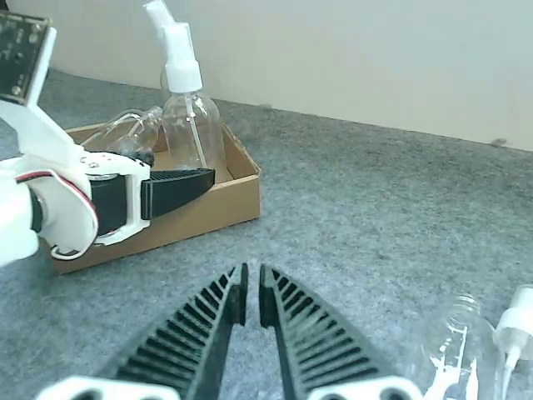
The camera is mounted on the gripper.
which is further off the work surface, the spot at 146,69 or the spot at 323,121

The spot at 146,69.

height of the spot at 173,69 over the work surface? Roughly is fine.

12cm.

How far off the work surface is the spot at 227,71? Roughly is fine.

4cm.

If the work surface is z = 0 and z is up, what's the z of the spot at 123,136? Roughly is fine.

4cm.

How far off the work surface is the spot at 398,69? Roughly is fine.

6cm.

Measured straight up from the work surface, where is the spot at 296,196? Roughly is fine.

0cm.

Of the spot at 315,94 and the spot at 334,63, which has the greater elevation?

The spot at 334,63.

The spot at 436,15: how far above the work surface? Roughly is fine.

12cm.

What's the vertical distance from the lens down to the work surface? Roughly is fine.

20cm.

